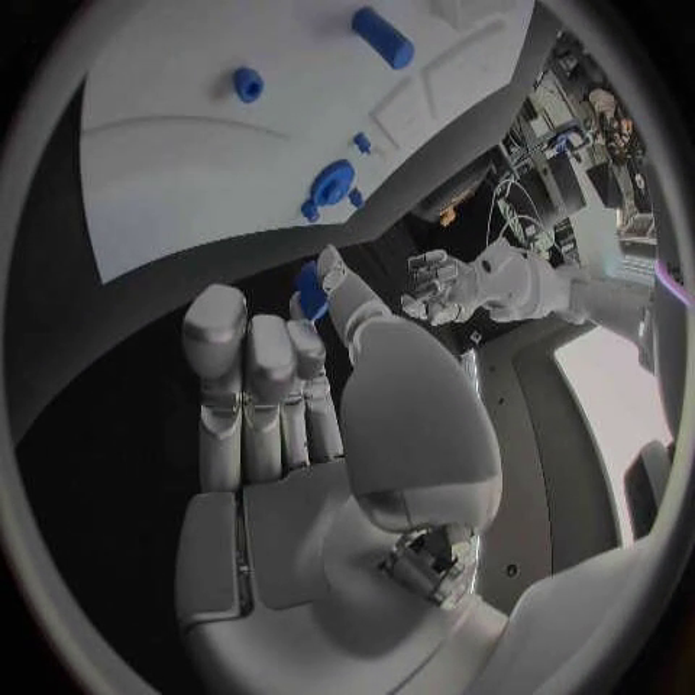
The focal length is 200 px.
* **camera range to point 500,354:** 2303 mm.
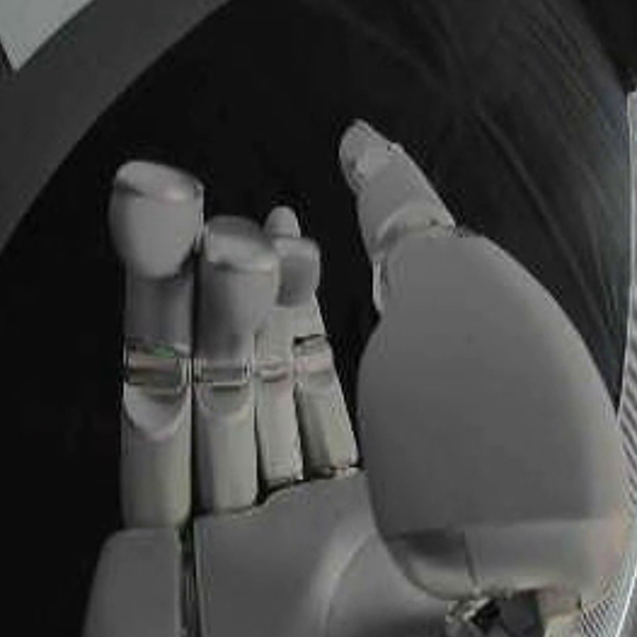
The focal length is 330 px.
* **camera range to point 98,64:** 198 mm.
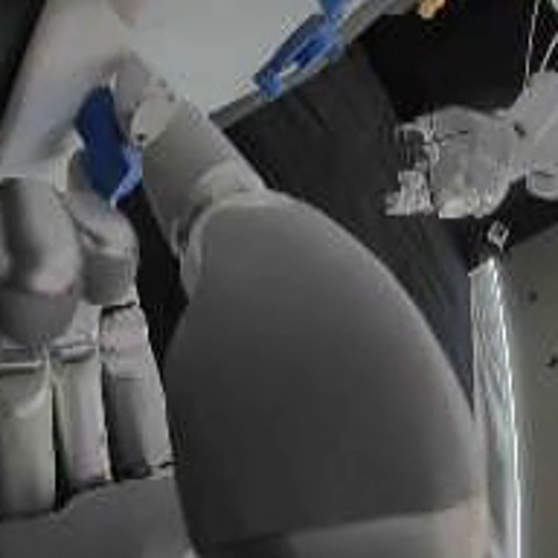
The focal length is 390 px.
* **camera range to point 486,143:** 370 mm.
